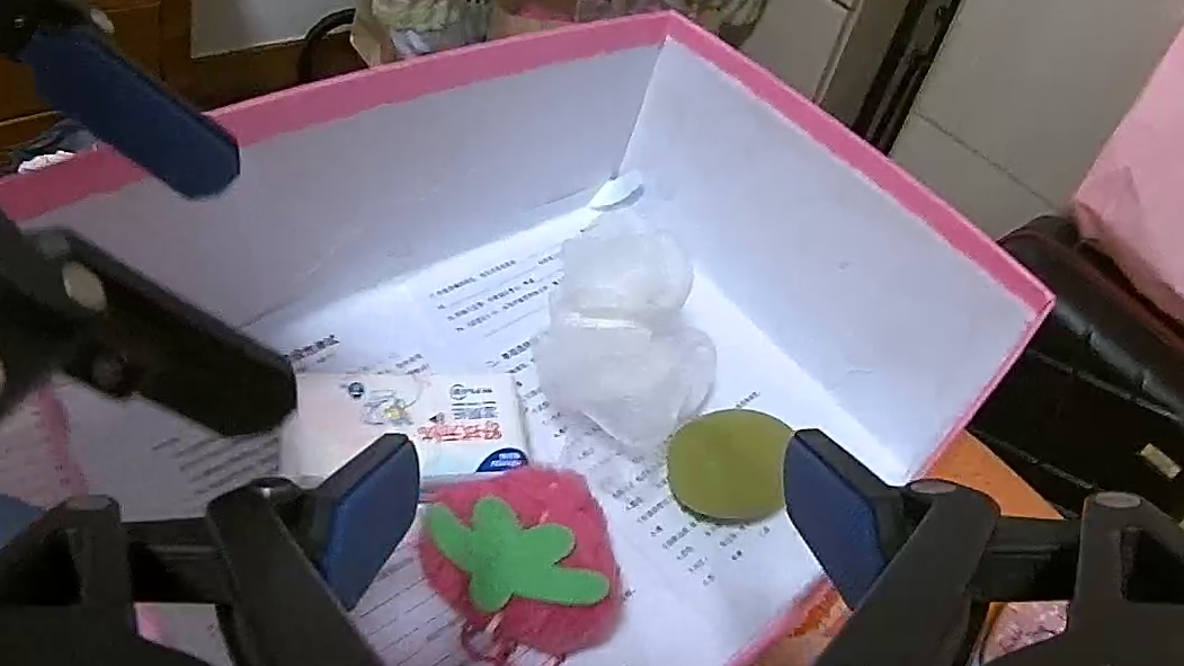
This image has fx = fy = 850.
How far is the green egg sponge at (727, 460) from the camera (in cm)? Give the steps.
Physical size ≈ 4.0 cm
Edges: (721, 519), (733, 409)
Size in the image = √((733 - 721)² + (519 - 409)²) = 111 px
Distance from the camera = focal length × physical size / size in the image = 850 × 4.0 / 111 = 30.6 cm
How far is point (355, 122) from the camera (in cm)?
27.2
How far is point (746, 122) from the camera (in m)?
0.354
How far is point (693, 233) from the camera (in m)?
0.395
